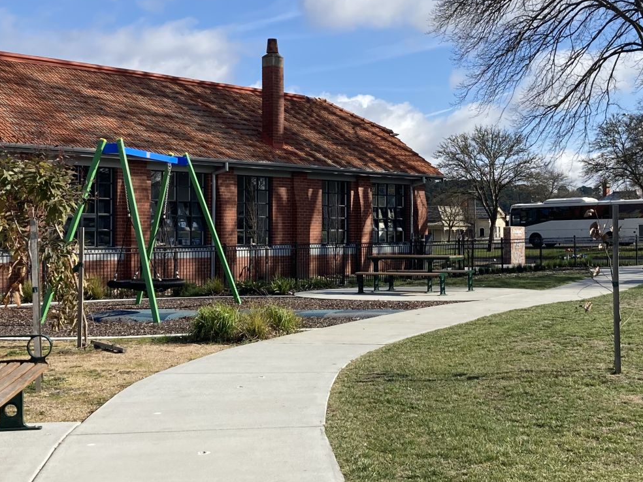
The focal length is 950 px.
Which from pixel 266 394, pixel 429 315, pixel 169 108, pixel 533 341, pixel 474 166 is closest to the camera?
pixel 266 394

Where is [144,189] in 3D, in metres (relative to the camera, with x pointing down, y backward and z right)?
(-1.33, -25.02, -4.52)

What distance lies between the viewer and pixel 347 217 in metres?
32.6

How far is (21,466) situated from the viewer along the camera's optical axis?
6828mm

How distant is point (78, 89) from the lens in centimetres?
2731

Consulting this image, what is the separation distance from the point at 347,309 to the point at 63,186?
298 inches

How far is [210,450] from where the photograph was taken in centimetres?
713

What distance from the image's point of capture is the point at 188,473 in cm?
651

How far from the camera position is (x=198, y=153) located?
26.3 metres

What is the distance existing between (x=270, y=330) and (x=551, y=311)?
564 centimetres

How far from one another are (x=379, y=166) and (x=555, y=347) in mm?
21386

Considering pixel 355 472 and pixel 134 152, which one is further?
pixel 134 152

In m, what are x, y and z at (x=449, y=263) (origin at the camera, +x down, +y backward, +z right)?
(0.75, -31.67, 4.28)

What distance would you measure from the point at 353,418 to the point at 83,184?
953cm

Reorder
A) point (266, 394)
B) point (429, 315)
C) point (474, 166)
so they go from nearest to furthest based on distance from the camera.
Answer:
point (266, 394) → point (429, 315) → point (474, 166)

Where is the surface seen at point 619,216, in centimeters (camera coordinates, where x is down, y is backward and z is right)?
(-25, -966, 309)

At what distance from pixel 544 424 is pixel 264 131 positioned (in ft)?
77.9

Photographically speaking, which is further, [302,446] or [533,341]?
[533,341]

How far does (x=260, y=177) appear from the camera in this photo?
2935 cm

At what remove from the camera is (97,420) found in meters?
8.30

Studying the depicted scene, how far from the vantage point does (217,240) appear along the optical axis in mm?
19580

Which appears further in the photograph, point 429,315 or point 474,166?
point 474,166

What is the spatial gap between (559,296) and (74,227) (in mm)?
11163
